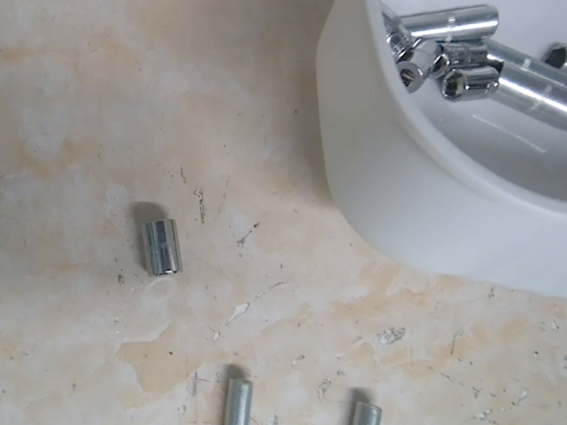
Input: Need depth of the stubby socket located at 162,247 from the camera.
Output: 21.2 cm.
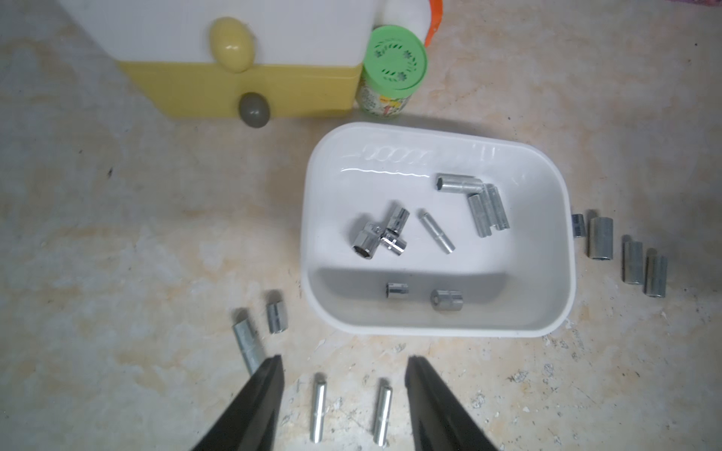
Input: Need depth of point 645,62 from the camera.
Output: 37.2 cm.
